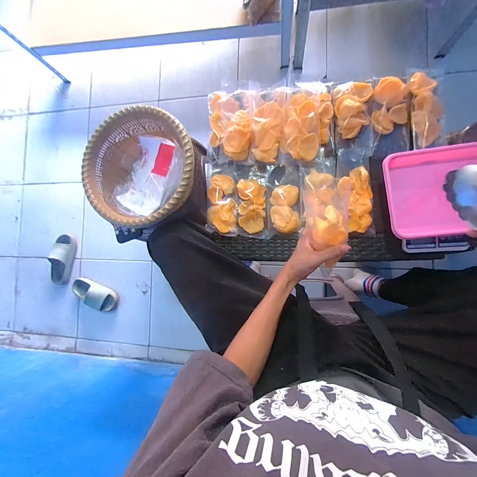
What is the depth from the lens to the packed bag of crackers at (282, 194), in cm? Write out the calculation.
Edge pixels: (281, 164), (285, 234)
Actual size across the line of sight: about 17.5 cm
Apparent size = sqrt((285 - 281)^2 + (234 - 164)^2) = 70 px
Focal length: about 230 px
Distance = focal length * actual size / apparent size = 230 * 17.5 / 70 = 57.5 cm
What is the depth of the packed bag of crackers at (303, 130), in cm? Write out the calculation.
Edge pixels: (302, 91), (302, 161)
Actual size across the line of sight: about 16.8 cm
Apparent size = 161 - 91 = 70 px
Distance = focal length * actual size / apparent size = 230 * 16.8 / 70 = 55.2 cm
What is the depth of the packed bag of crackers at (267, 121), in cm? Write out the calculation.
Edge pixels: (269, 89), (265, 163)
Actual size across the line of sight: about 18.0 cm
Apparent size = sqrt((269 - 265)^2 + (163 - 89)^2) = 74 px
Distance = focal length * actual size / apparent size = 230 * 18.0 / 74 = 55.9 cm
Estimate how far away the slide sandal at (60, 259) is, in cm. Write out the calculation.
Edge pixels: (67, 234), (55, 284)
Actual size across the line of sight: about 25.9 cm
Apparent size = sqrt((67 - 55)^2 + (284 - 234)^2) = 51 px
Distance = focal length * actual size / apparent size = 230 * 25.9 / 51 = 116.8 cm
